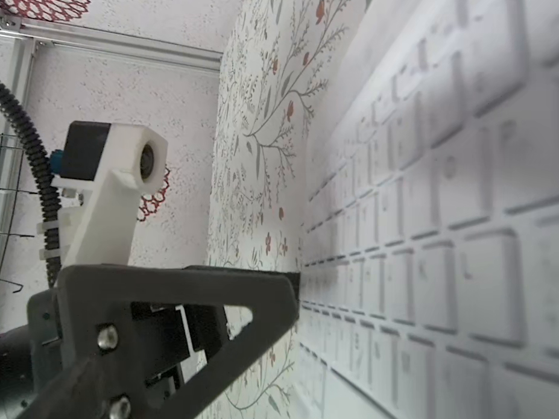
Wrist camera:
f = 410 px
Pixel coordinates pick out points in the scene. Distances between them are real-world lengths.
As the crow flies, pixel (76, 28) to pixel (23, 227) is 35.0cm.
Along the camera's viewing axis, pixel (60, 29) is 69.6cm out.
The photo places pixel (214, 195) at a depth of 66.6cm.
The range from the camera to pixel (156, 208) is 75.2cm.
Relative to the camera, pixel (23, 227) sits at a depth of 67.3cm.
The distance from the camera to pixel (36, 32) is 68.7cm.
